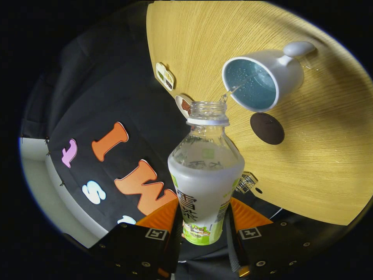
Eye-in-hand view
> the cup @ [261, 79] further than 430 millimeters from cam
Nope.
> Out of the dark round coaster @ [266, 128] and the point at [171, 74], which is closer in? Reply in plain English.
Looking at the dark round coaster @ [266, 128] and the point at [171, 74], what sits nearer the lens is the dark round coaster @ [266, 128].
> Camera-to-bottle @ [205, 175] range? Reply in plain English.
In this image, the depth of the bottle @ [205, 175] is roughly 74 millimeters.
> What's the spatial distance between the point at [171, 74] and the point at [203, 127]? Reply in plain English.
The distance of the point at [171, 74] from the point at [203, 127] is about 560 millimeters.
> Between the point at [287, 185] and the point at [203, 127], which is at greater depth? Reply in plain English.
Of the point at [287, 185] and the point at [203, 127], the one sitting further away is the point at [287, 185].
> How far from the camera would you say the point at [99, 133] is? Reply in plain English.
The point at [99, 133] lies at roughly 763 millimeters from the camera.
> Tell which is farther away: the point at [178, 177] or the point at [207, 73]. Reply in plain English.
Checking the point at [178, 177] against the point at [207, 73], the farther from the camera turns out to be the point at [207, 73].
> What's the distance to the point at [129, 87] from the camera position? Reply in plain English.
The range from the camera to the point at [129, 87] is 816 millimeters.
